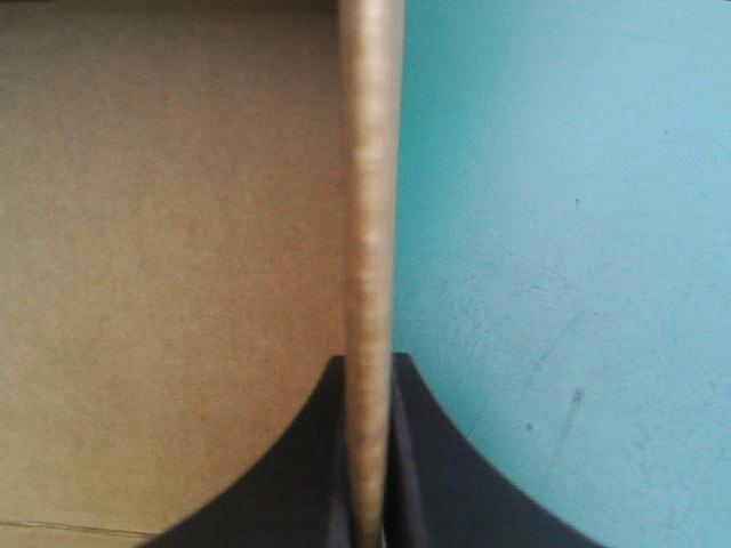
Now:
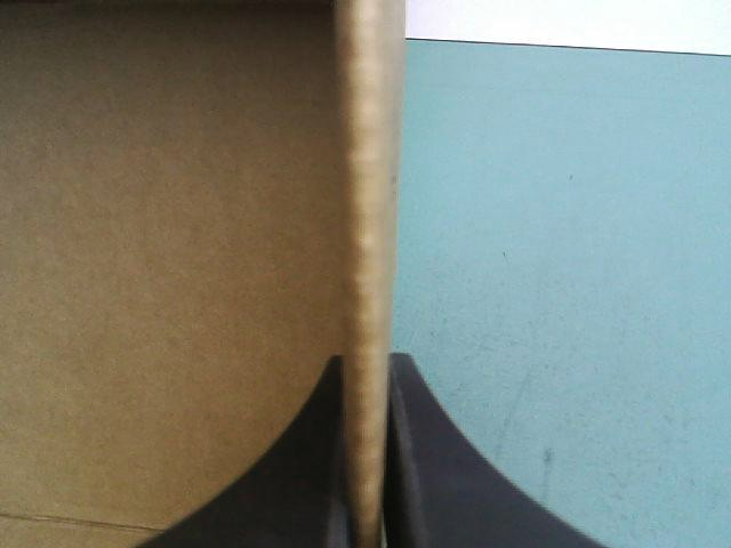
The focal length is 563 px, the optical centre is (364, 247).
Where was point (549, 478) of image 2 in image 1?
[574, 415]
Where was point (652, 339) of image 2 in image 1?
[716, 305]
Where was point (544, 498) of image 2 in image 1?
[564, 431]
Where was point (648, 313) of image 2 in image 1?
[718, 278]
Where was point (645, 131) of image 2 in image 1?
out of view
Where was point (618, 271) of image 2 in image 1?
[696, 232]
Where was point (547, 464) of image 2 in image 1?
[575, 402]
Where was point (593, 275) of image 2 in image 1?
[667, 233]
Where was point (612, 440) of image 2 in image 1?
[648, 393]
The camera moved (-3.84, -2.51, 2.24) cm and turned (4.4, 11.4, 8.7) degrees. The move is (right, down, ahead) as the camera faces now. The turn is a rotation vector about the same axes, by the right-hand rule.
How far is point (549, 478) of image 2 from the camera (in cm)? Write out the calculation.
Same point in image 1: (574, 415)
Lens distortion: small
Without the rotation = (574, 415) rotated by (-4.4, -11.4, -8.7) degrees = (482, 428)
Shift in x = 482 - 549 = -67 px
Pixels from centre = 482 - 364 = 118 px
Depth = (focal length · move right - pixels from centre · move ahead) / shift = (563 · (-3.84) - 118 · 2.24) / (-67) = (-2161.92 - 264.32) / (-67) = -2426.24 / (-67) = 36.2 cm
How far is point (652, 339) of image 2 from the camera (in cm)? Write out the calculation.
Same point in image 1: (716, 305)
Lens distortion: small
Without the rotation = (716, 305) rotated by (-4.4, -11.4, -8.7) degrees = (585, 300)
Shift in x = 585 - 652 = -67 px
Pixels from centre = 585 - 364 = 221 px
Depth = (focal length · move right - pixels from centre · move ahead) / shift = (563 · (-3.84) - 221 · 2.24) / (-67) = (-2161.92 - 495.04) / (-67) = -2656.96 / (-67) = 39.7 cm
